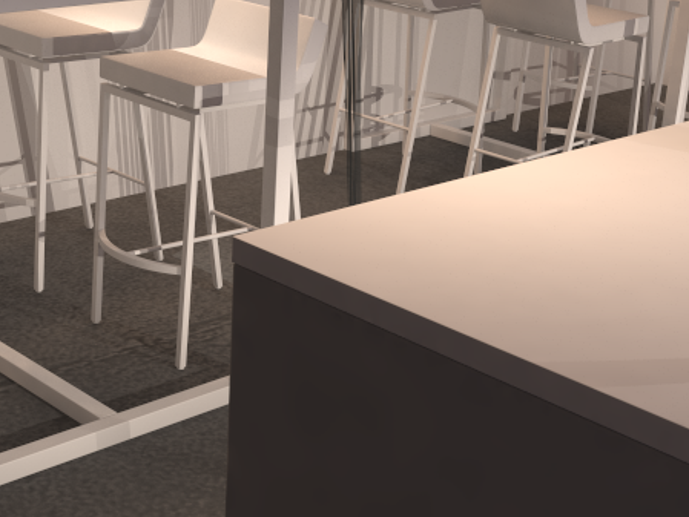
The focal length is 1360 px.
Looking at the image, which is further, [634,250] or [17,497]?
[17,497]

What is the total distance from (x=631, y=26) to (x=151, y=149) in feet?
5.64

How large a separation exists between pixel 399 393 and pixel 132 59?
2571 mm

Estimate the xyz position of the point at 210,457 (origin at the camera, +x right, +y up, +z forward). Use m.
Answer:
(-0.31, -0.46, 3.10)

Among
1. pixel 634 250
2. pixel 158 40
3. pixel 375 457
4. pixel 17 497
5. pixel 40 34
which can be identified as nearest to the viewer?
pixel 375 457

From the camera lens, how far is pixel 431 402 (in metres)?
1.09

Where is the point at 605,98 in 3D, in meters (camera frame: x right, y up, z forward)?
(1.28, 0.78, 6.74)

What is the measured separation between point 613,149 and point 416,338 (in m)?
0.59

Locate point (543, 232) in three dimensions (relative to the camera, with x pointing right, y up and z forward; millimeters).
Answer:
(188, 25, 1294)

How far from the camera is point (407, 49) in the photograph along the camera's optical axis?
17.7 ft

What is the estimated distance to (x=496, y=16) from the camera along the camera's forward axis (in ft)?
15.0

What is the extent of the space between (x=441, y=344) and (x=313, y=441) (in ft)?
0.64

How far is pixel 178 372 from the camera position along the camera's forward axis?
3513 millimetres

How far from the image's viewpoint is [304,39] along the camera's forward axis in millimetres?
3521

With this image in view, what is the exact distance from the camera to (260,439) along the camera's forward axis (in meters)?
1.27

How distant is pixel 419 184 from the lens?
5.20 metres

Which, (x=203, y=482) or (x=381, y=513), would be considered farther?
(x=203, y=482)

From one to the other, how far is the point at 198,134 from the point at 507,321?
2334mm

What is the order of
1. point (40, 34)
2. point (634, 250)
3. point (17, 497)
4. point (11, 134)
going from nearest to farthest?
point (634, 250), point (17, 497), point (40, 34), point (11, 134)

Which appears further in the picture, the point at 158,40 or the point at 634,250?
the point at 158,40

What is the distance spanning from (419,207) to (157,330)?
2.50 meters

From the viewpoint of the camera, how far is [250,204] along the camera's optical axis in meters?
4.85

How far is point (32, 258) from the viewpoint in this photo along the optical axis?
13.8 feet
